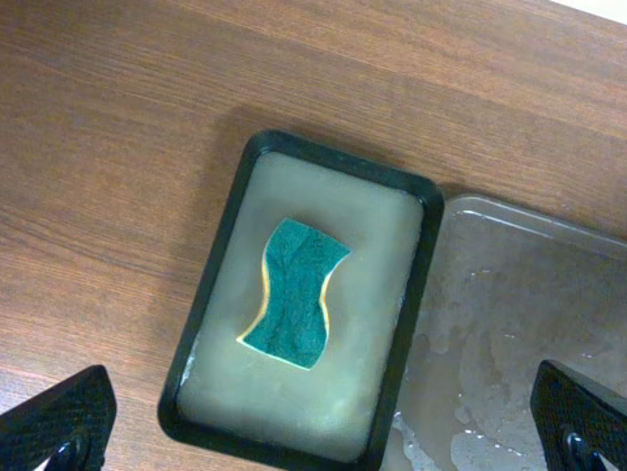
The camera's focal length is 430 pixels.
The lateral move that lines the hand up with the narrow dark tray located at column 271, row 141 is 5 cm to the left.
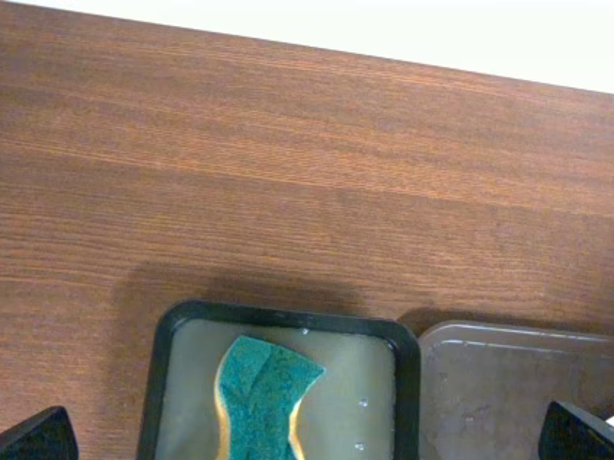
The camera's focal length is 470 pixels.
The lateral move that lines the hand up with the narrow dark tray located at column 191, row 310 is 9 cm to the left.
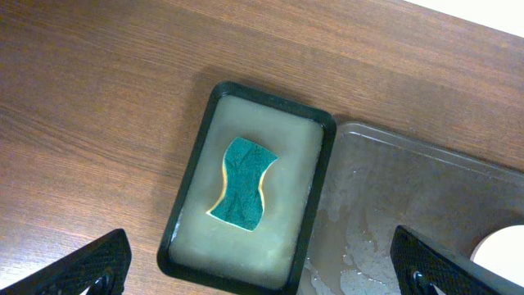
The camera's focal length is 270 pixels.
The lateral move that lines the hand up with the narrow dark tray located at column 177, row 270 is 11 cm to the left.
